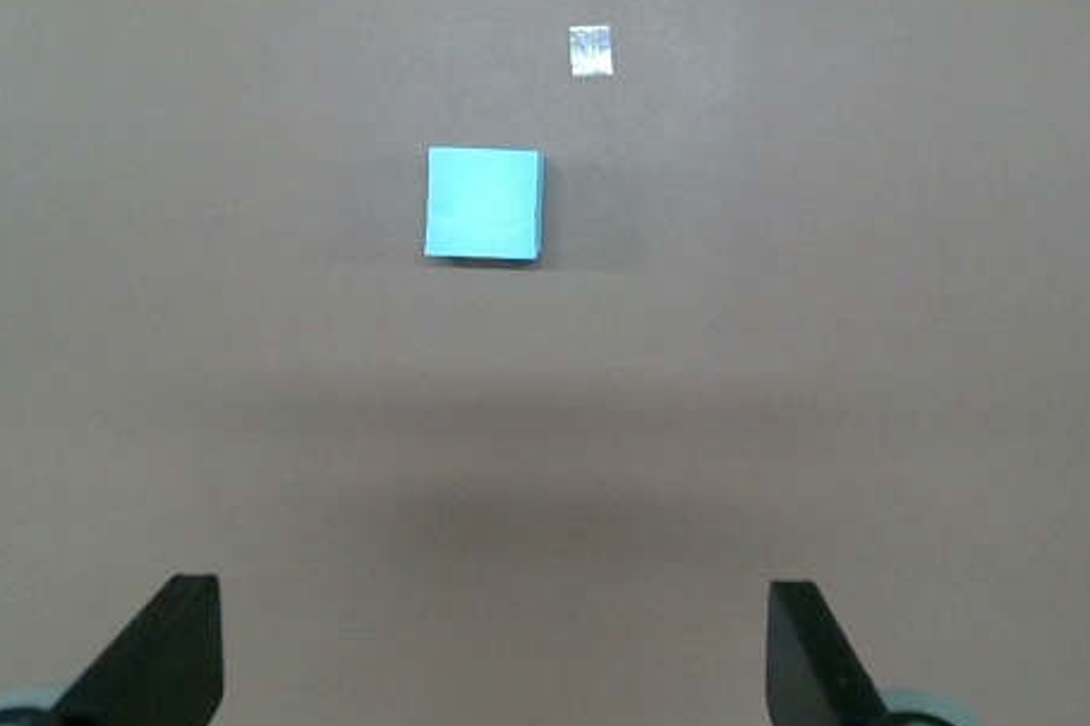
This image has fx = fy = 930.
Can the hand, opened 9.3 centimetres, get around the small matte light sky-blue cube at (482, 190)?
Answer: yes
